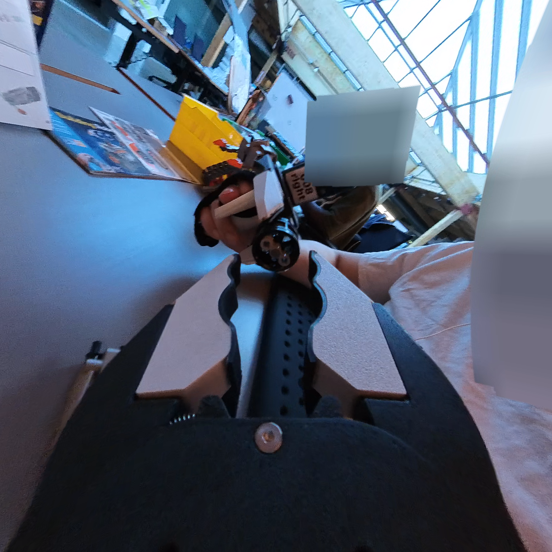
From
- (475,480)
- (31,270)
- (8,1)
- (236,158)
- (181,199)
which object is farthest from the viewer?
(236,158)

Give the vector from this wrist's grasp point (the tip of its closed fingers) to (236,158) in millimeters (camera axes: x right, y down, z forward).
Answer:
(-93, -262, 391)

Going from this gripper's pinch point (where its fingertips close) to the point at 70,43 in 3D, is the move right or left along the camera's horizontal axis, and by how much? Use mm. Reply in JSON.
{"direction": "left", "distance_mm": 468}

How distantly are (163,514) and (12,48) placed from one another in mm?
406

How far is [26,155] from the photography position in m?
0.23

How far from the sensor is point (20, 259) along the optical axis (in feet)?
0.55

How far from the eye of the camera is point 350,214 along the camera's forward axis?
3.559ft

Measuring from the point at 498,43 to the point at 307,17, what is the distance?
3.66m

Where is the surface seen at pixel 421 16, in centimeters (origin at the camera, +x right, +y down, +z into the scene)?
(296.0, -529.4, 472.6)

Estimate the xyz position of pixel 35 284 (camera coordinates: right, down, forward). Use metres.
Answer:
(-0.171, 0.006, 0.165)

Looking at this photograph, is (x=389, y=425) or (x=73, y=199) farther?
(x=73, y=199)

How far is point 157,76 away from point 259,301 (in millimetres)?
5625

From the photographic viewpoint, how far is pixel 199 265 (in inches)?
12.19

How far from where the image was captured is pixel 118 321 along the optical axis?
0.615ft

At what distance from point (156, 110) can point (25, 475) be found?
79.0 cm

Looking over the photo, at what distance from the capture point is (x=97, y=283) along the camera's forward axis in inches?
7.70

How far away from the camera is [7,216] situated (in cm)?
18.3

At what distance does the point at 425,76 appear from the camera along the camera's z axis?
488.7 centimetres

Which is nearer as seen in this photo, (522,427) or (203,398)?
(203,398)

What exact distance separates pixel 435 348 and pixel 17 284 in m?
0.37

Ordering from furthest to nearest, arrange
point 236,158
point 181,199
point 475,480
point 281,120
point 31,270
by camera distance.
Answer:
point 281,120, point 236,158, point 181,199, point 31,270, point 475,480

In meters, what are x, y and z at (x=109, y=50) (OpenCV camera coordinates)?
(-2.408, -3.260, 3.347)

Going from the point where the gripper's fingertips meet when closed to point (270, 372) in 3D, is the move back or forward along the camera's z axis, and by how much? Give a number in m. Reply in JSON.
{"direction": "forward", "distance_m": 0.087}

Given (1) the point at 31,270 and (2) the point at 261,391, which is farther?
(2) the point at 261,391

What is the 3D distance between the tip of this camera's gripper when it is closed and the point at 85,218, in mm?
211

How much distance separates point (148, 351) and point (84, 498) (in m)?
0.04

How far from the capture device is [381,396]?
0.06m
